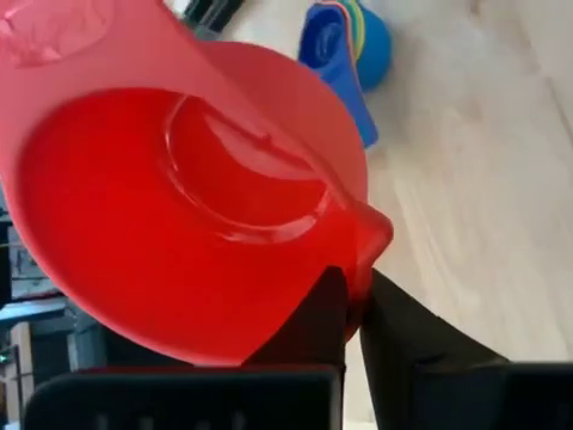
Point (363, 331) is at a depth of 9.4 cm.
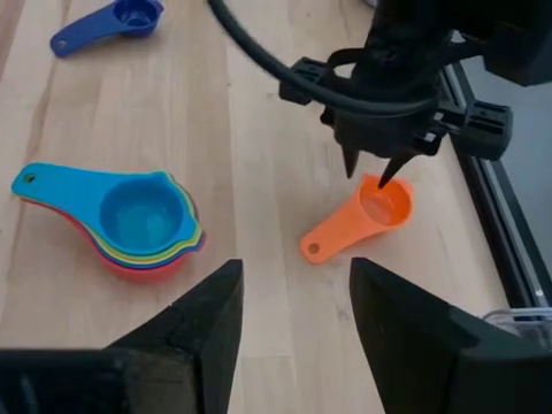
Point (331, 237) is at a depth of 36.8 cm.
